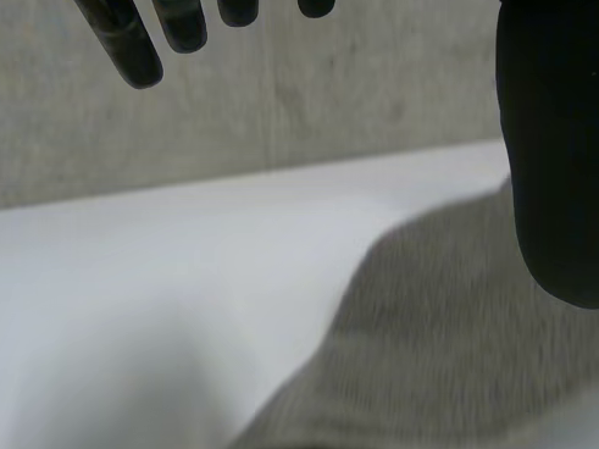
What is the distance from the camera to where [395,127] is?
758 millimetres

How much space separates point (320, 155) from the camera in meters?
0.726

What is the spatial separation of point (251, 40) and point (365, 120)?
0.692ft

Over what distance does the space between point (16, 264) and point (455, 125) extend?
0.662 meters

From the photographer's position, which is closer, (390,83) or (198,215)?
(198,215)

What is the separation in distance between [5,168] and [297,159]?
0.367 meters

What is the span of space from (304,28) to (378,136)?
0.664 feet

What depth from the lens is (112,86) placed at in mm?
596

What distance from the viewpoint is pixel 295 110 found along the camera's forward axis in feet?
2.262

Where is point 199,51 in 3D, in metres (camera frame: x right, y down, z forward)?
(-0.129, -0.223, 0.618)

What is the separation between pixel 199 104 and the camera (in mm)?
639

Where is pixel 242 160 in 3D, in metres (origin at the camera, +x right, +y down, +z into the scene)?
(-0.080, -0.091, 0.684)

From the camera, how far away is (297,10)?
0.644m

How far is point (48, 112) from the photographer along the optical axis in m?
0.580

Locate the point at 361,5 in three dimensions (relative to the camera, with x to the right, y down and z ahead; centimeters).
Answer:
(9.0, -31.9, 67.6)

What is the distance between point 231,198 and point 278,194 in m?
0.059

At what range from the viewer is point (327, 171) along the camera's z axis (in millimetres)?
689

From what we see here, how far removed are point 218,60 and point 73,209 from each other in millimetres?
259

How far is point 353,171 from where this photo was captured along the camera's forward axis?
0.681 meters
